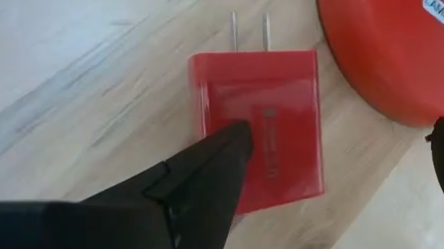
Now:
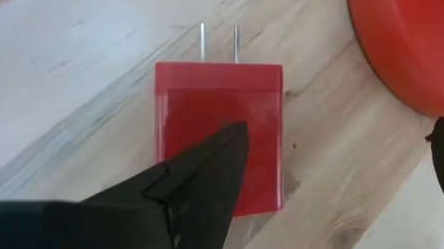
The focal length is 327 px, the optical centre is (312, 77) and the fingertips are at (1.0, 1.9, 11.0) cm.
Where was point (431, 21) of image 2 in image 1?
[405, 23]
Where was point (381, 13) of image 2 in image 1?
[352, 13]
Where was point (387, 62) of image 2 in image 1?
[358, 66]
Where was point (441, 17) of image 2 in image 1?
[416, 19]
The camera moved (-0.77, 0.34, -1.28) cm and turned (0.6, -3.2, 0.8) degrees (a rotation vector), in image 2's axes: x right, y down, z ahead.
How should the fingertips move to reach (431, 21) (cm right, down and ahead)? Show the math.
Match in image 1: (405, 23)
Lens distortion: small
With the camera's turn undone = (405, 23) rotated by (-0.6, 3.2, -0.8) degrees = (424, 24)
Parallax in x = 424 − 431 = -7 px, too small to triangulate
Estimated depth ≈ 15.8 cm
Right of the camera = (x − centre x) × depth / focal length = (431 − 312) × 15.8 / 327 = 5.7 cm
Down from the camera = (y − centre y) × depth / focal length = (21 − 77) × 15.8 / 327 = -2.7 cm
Offset = (right, down, depth) − fingertips = (5.7, -2.7, 15.8) − (1.0, 1.9, 11.0) = (4.7, -4.6, 4.8) cm
If I closed now, would that point be between the fingertips? no
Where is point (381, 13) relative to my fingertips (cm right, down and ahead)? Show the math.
Match in image 1: (352, 13)
Lens distortion: small
With the camera's turn undone = (352, 13) rotated by (-0.6, 3.2, -0.8) degrees = (370, 15)
Parallax in x = 370 − 381 = -11 px
Pixels from centre = 370 − 312 = 58 px
Depth = (focal length × move right − pixels from centre × move ahead) / parallax = (327 × (-0.77) − 58 × (-1.28)) / (-11) = (-251.79 − (-74.24)) / (-11) = -177.55 / (-11) = 16.1 cm
Right of the camera = (x − centre x) × depth / focal length = (381 − 312) × 16.1 / 327 = 3.4 cm
Down from the camera = (y − centre y) × depth / focal length = (13 − 77) × 16.1 / 327 = -3.2 cm
Offset = (right, down, depth) − fingertips = (3.4, -3.2, 16.1) − (1.0, 1.9, 11.0) = (2.4, -5.1, 5.1) cm
If I closed now, would that point be between the fingertips? no
